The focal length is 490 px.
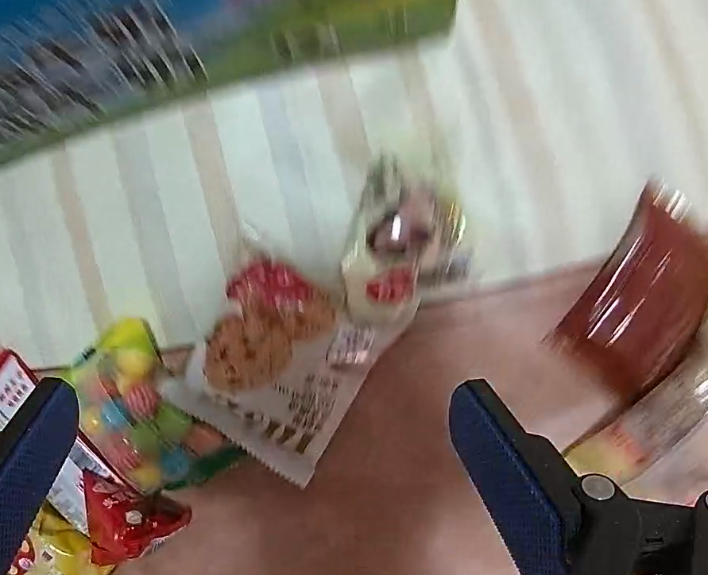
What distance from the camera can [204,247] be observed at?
0.23 m

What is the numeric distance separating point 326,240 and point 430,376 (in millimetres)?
80

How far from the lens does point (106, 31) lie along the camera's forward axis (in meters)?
0.14

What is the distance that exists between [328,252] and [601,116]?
0.502 feet

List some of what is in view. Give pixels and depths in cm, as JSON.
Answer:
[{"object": "dark red packet", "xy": [637, 310], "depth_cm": 21.1}, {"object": "candy bag", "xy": [131, 408], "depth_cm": 23.3}, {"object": "cookie packet", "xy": [272, 367], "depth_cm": 23.0}]

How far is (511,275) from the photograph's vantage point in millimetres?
219

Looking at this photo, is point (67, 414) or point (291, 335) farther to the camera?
point (291, 335)

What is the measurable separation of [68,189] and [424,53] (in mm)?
203

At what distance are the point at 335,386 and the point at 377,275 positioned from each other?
5.6 cm

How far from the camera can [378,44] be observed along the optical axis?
0.21 meters

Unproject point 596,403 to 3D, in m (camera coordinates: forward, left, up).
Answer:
(0.216, -0.120, -0.058)

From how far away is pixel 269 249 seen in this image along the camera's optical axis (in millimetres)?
227

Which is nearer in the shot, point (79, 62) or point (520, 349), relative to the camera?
point (79, 62)

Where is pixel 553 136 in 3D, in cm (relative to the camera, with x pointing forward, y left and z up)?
(21.5, -9.8, 6.9)

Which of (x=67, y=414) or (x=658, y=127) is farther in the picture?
(x=658, y=127)

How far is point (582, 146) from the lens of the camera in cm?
21.3

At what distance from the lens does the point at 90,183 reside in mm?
232

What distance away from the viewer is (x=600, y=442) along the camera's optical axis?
21.6cm
